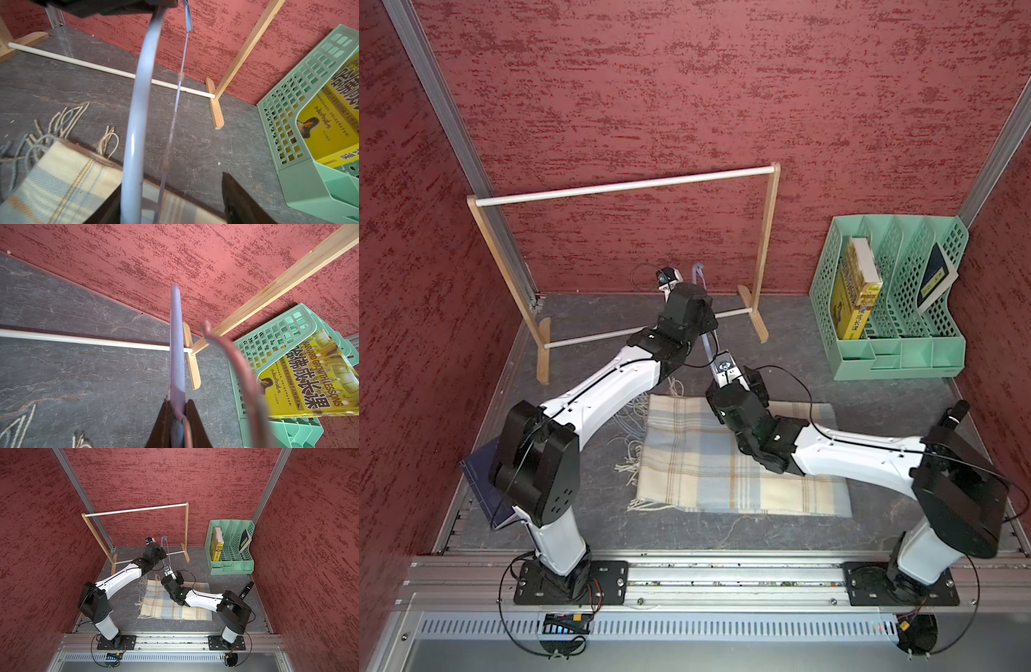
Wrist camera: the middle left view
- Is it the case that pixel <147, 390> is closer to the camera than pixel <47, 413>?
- no
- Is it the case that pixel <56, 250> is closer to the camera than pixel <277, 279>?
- no
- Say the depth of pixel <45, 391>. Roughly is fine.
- about 23 centimeters
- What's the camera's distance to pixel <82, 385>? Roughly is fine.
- about 26 centimeters
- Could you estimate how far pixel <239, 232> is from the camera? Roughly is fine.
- about 25 centimeters
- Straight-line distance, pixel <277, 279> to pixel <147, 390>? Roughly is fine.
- about 35 centimeters
